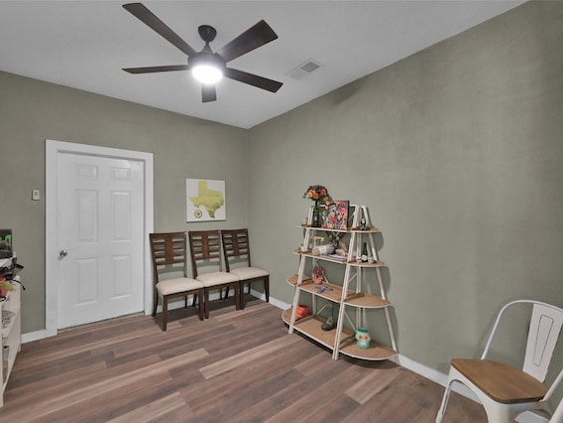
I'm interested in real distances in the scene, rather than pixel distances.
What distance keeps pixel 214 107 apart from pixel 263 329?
2.85m

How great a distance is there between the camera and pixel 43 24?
188 centimetres

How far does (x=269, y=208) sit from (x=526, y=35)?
302 cm

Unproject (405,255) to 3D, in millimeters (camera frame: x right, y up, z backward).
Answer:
(1098, -392, -2407)

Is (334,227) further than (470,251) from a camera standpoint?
Yes

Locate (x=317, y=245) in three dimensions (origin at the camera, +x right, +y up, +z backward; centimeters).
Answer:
(43, -42, -324)

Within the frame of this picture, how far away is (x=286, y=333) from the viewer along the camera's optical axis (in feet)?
9.85

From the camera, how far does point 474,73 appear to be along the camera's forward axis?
2.02m

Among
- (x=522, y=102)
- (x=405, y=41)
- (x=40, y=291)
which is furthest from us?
(x=40, y=291)

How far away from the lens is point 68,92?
9.39 feet

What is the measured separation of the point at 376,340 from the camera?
2.63 m

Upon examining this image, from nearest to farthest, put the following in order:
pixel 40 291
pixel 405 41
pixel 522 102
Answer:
pixel 522 102 < pixel 405 41 < pixel 40 291

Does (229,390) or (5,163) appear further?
(5,163)

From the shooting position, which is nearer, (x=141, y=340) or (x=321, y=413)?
(x=321, y=413)

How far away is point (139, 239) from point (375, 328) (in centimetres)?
300

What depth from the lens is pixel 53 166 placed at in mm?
2765

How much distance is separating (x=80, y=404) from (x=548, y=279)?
3.25 meters

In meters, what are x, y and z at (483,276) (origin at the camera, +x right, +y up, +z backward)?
(1.45, -0.47, -1.98)

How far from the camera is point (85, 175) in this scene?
119 inches

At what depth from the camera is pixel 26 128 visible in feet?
8.66

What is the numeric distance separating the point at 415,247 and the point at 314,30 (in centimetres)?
194

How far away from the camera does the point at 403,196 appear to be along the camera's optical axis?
7.97 feet

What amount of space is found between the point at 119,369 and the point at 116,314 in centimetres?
121
